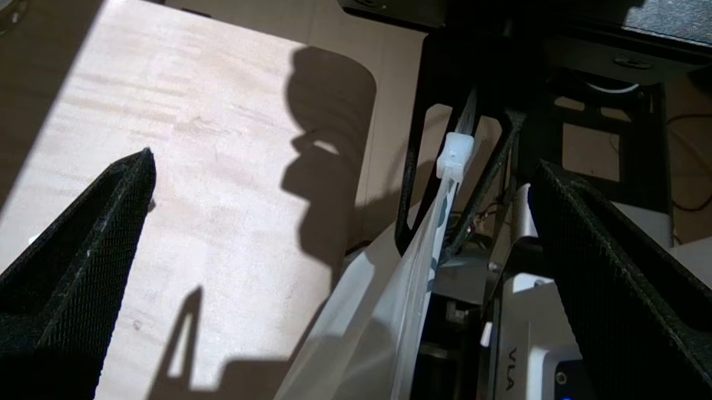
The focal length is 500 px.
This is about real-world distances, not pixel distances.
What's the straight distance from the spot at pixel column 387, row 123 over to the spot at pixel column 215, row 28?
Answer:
910 millimetres
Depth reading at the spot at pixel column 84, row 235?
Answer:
87 millimetres
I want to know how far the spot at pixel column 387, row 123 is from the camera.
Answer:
1239 millimetres
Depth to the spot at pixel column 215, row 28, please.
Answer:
349 millimetres
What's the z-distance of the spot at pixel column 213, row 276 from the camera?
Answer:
292 millimetres
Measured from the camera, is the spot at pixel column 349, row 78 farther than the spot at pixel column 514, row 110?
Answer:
yes
